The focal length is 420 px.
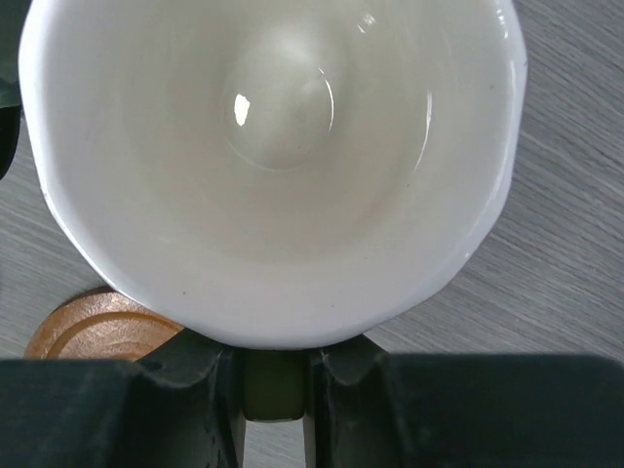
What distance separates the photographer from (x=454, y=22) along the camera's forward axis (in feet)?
0.271

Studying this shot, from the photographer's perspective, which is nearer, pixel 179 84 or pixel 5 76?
pixel 179 84

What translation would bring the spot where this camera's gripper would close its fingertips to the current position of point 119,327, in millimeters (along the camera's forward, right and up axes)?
(54, -82, -26)

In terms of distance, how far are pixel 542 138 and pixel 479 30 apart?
0.155 m

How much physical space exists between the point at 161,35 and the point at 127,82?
16 mm

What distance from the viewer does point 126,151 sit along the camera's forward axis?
85mm

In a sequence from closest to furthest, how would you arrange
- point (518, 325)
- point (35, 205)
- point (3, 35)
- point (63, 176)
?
point (63, 176) → point (3, 35) → point (35, 205) → point (518, 325)

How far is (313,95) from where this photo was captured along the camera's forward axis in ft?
0.434

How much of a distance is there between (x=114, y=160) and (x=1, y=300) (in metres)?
0.176

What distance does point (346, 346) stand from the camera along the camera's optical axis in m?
0.088

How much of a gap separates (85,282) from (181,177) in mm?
139

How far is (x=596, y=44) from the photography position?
0.205 m

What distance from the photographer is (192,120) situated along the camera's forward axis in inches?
4.40

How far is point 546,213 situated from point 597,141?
0.134 feet

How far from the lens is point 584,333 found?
242 mm

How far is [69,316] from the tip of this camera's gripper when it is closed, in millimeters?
119

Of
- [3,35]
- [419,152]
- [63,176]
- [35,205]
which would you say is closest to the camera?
[63,176]

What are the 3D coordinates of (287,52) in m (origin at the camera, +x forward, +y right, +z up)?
(0.129, -0.008, 0.056)

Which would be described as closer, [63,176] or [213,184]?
[63,176]

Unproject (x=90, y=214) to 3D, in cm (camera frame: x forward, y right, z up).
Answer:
(7.5, -4.1, 0.4)

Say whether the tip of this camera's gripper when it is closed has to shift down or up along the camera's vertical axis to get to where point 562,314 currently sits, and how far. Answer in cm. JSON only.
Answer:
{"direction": "down", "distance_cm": 2.4}

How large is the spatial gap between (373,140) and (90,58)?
6.7 centimetres

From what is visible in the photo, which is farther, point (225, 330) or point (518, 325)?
point (518, 325)

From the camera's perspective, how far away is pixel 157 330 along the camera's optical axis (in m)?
0.205

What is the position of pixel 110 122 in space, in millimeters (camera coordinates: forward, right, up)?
(82, -41, 23)

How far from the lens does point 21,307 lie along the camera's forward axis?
204 mm

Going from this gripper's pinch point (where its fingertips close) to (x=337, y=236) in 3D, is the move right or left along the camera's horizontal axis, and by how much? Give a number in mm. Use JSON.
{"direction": "right", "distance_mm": 19}
